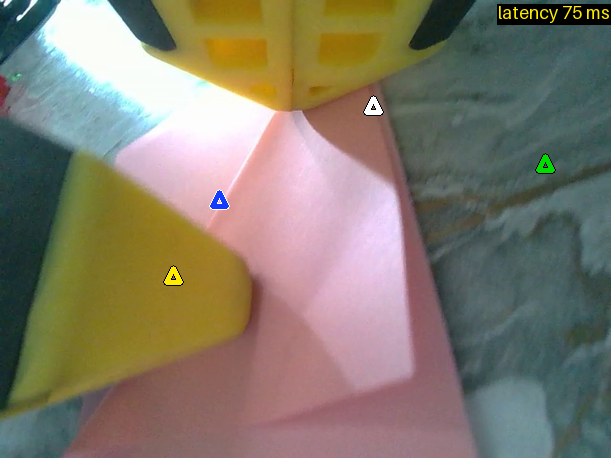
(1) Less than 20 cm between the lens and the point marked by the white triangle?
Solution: yes
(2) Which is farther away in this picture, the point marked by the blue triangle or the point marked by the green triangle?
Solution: the point marked by the blue triangle
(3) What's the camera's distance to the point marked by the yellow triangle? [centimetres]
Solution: around 6.2 cm
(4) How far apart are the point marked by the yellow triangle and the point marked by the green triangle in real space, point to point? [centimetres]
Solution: around 6.1 cm
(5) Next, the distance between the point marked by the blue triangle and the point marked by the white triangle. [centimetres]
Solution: around 4.3 cm
